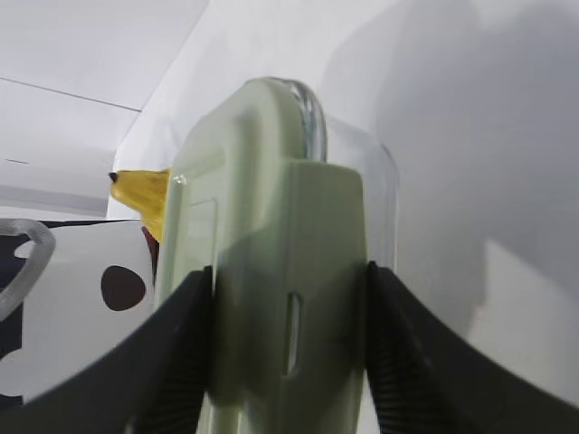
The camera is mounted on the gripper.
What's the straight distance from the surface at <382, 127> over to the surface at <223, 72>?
About 24.8 cm.
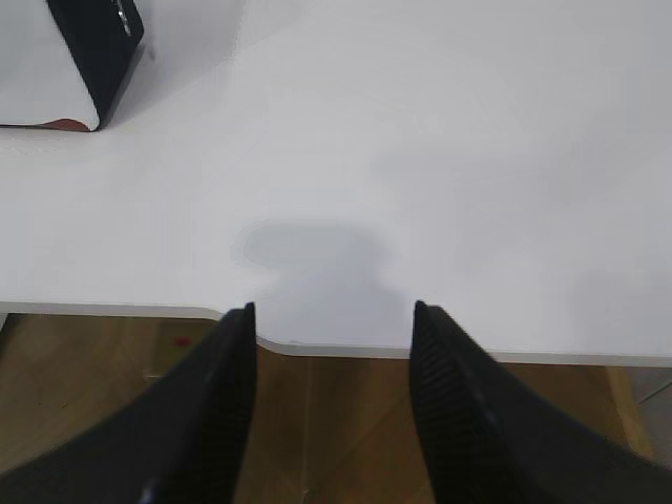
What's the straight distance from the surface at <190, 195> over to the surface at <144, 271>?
About 6.9 cm.
